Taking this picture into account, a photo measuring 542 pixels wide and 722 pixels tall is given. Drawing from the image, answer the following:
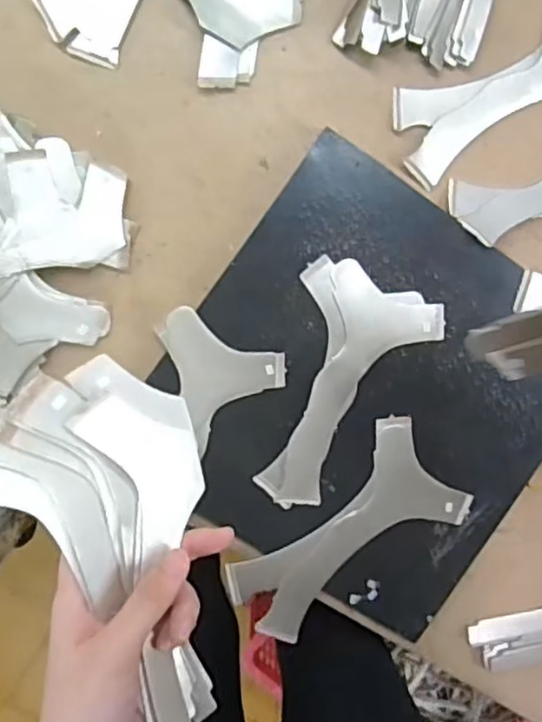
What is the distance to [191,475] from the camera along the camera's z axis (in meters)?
0.380

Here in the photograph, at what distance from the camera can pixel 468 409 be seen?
0.517m

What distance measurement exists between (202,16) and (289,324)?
0.236 m

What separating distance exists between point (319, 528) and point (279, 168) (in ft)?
0.939

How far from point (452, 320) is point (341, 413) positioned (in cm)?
11.3

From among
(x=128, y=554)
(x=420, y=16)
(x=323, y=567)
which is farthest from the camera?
(x=323, y=567)

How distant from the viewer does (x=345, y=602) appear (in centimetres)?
54.3

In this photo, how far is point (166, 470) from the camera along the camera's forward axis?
1.236 ft

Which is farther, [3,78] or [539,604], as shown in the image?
[539,604]

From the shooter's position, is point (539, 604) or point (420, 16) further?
point (539, 604)

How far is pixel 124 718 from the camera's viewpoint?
0.335m

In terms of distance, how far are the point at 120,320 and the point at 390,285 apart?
0.212m

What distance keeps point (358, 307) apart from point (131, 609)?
0.264m

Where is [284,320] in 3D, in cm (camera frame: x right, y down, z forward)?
(1.1, -3.2, 50.3)

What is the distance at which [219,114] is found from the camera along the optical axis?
499 millimetres

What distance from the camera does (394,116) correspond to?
19.65 inches

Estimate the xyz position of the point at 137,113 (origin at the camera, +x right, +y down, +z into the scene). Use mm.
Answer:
(-101, -189, 498)

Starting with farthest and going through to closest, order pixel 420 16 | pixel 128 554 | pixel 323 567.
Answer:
pixel 323 567 → pixel 420 16 → pixel 128 554

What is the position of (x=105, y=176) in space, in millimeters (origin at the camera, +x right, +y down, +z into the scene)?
(-123, -138, 494)

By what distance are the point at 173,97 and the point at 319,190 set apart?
0.435ft

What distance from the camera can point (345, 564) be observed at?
1.762 ft

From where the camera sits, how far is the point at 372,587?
0.537 m

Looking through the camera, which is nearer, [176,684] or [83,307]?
[176,684]
